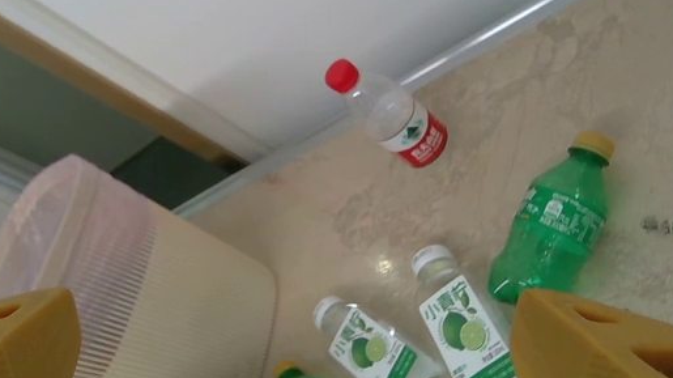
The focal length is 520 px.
[request] Held up as a printed transparency and seen from its printed side, which side of the green bottle at (562, 212) would the cap at (341, 75) be on, right or left?
[reply] Left
[request] If the image is covered over from the top downward, is the red-capped bottle at (388, 111) hidden before the green bottle at (562, 212)?
[reply] Yes
[request] If this photo were rotated 90 degrees clockwise, would the red-capped bottle at (388, 111) be below or above the green bottle at (562, 212)?
[reply] Above
[request] Rotating the picture 90 degrees counterclockwise, which would sit farther right, the cap at (341, 75) or the green bottle at (562, 212)?
[reply] The green bottle
